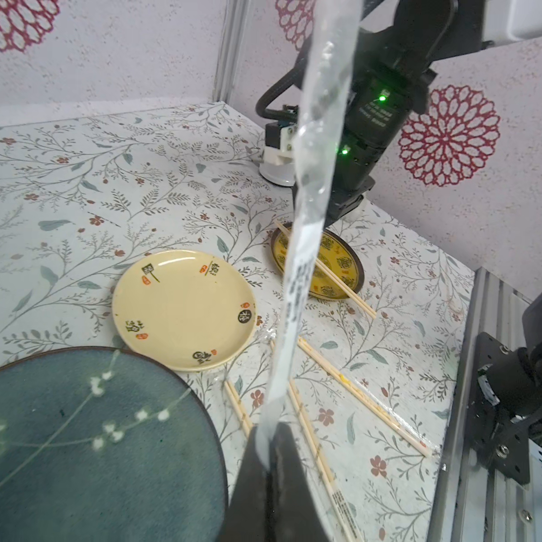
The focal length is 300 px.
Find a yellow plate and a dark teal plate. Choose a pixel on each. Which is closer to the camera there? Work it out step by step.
Yellow plate: pixel (182, 301), depth ~ 33.7 cm
Dark teal plate: pixel (53, 452), depth ~ 21.4 cm
Compare the depths: 21.4 < 33.7
Answer: dark teal plate
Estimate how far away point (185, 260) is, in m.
0.367
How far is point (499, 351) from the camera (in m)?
0.467
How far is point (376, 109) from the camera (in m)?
0.281
